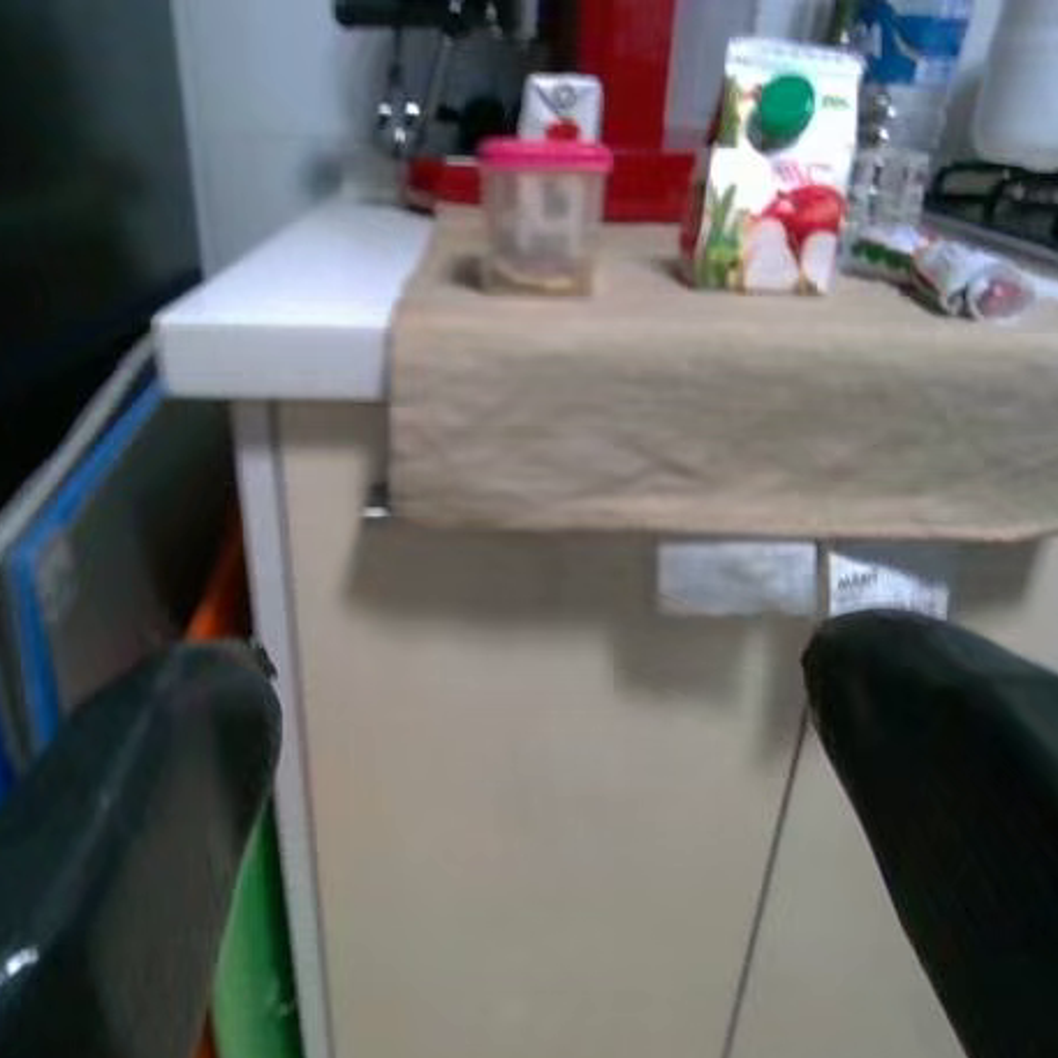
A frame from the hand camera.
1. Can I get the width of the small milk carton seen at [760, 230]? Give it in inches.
2.7 inches
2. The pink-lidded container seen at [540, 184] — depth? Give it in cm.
41.6 centimetres
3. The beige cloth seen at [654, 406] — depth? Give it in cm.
40.1 centimetres
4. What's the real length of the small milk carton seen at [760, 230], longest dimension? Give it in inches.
4.4 inches
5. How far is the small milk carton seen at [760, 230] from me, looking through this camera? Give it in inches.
17.8 inches
